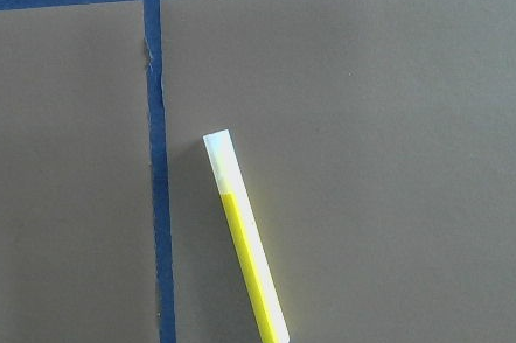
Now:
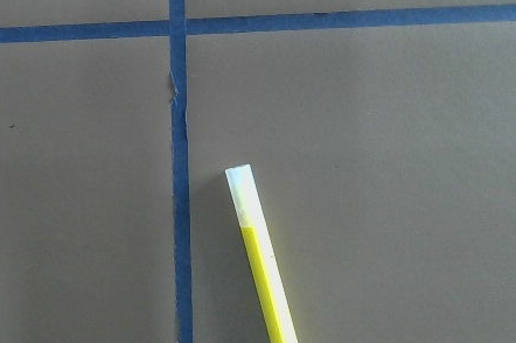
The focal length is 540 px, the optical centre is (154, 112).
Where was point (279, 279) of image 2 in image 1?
[261, 246]
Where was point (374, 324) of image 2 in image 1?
[358, 290]
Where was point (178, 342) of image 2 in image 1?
[159, 313]
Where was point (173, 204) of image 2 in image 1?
[151, 173]
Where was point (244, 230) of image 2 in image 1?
[223, 196]
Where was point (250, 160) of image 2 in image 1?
[229, 125]
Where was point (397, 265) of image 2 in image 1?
[381, 228]
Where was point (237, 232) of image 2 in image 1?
[217, 199]
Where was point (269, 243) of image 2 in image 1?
[249, 209]
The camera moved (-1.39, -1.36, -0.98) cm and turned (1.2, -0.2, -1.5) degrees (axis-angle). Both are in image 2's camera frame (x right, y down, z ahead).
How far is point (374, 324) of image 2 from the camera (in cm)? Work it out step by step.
In image 1: (358, 290)
Lens distortion: small
Corrected for the turn = (358, 290) rotated by (-1.2, 0.2, 1.5) degrees = (357, 308)
Parallax in x = 357 - 374 = -17 px
Pixels from centre = 357 - 154 = 203 px
Depth = (focal length * move right - pixels from centre * move ahead) / parallax = (540 * (-1.39) - 203 * (-0.98)) / (-17) = (-750.6 - (-198.94)) / (-17) = -551.66 / (-17) = 32.5 cm
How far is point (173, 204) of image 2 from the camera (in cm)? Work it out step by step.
In image 1: (151, 173)
Lens distortion: small
Corrected for the turn = (151, 173) rotated by (-1.2, 0.2, 1.5) degrees = (151, 184)
Parallax in x = 151 - 173 = -22 px
Pixels from centre = 151 - 154 = -3 px
Depth = (focal length * move right - pixels from centre * move ahead) / parallax = (540 * (-1.39) - (-3) * (-0.98)) / (-22) = (-750.6 - 2.94) / (-22) = -753.54 / (-22) = 34.3 cm
